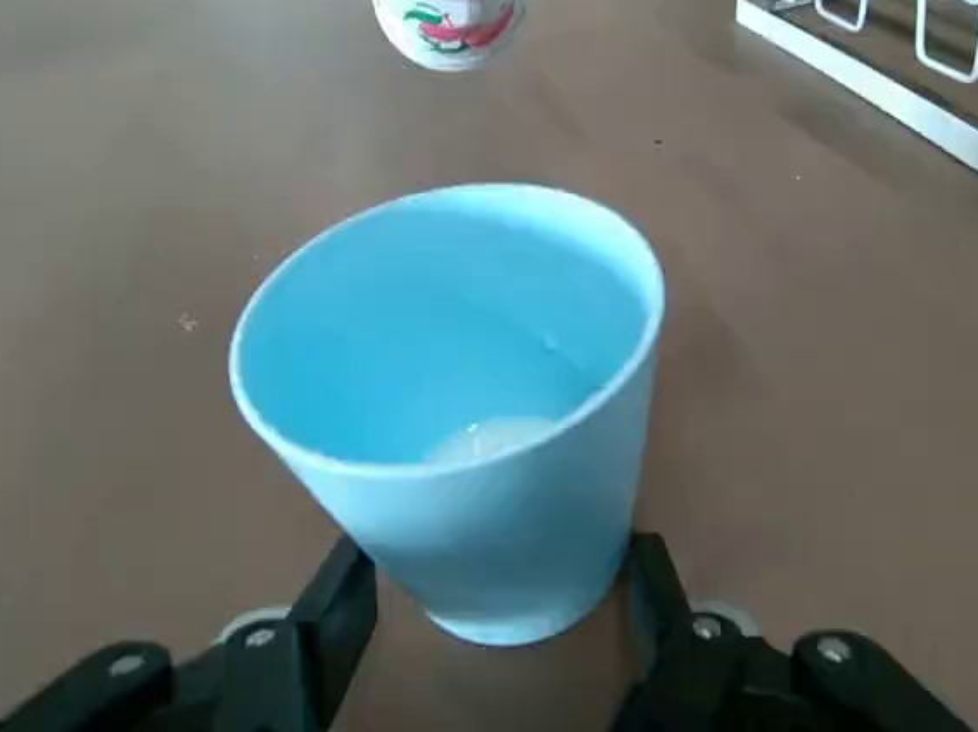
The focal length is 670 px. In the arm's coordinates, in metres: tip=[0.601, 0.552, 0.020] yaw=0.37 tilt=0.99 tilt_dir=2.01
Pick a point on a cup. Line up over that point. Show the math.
Cup: pixel (451, 403)
Going straight down, the gripper lands at: (515, 583)
Offset right in the image ≈ -0.013 m
Offset up in the image ≈ 0.035 m
Image right, in the arm's axes = (cos(yaw), sin(yaw)) = (cos(0.37), sin(0.37)) = (0.932, 0.362)
Image up, in the arm's axes = (-sin(yaw), cos(yaw)) = (-0.362, 0.932)
Move = offset right * image right + offset up * image up = -0.013 * (0.932, 0.362) + 0.035 * (-0.362, 0.932) = (-0.025, 0.028) m
Target = tip + move = (0.601, 0.552) + (-0.025, 0.028) = (0.576, 0.580) m
Length of the move = sqrt((-0.025)^2 + 0.028^2) = 0.038 m
Lined up to begin with (within 0.02 m)? 0.038 >= 0.02, so no
